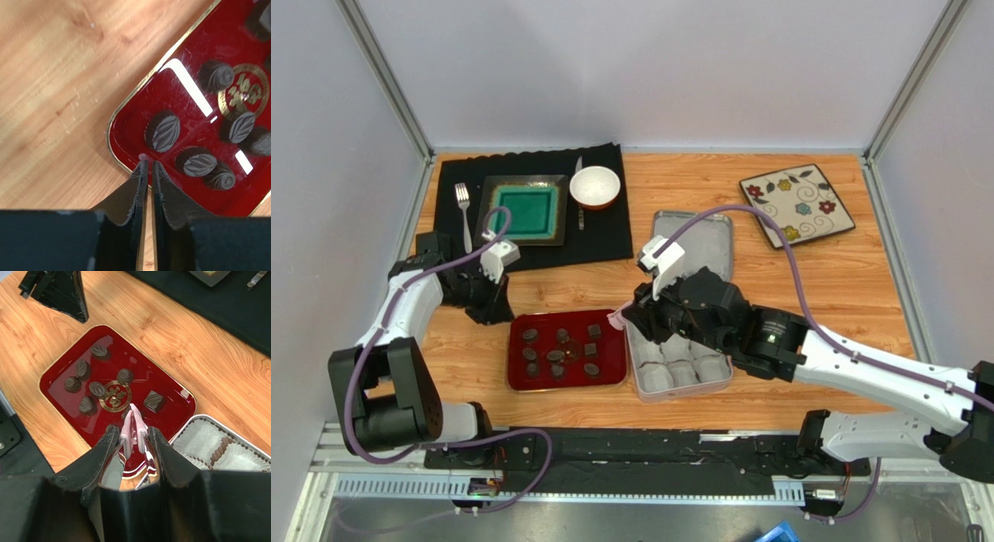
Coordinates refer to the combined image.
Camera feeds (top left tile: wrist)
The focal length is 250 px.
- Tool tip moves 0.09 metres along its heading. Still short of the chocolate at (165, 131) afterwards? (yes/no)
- no
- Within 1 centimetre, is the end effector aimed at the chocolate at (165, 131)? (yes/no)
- no
